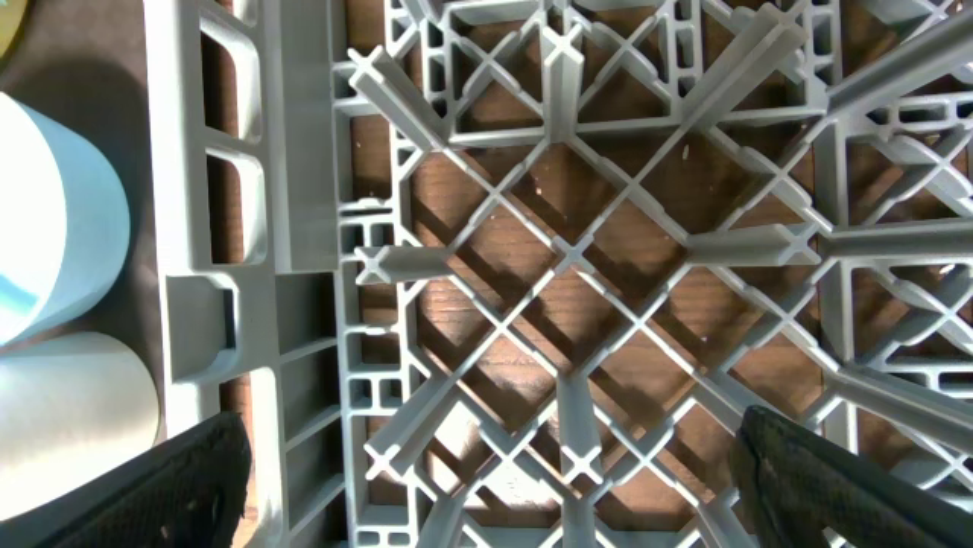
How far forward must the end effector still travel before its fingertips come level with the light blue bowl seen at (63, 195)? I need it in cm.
Looks like 11.9 cm.
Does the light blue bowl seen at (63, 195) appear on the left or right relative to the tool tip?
The light blue bowl seen at (63, 195)? left.
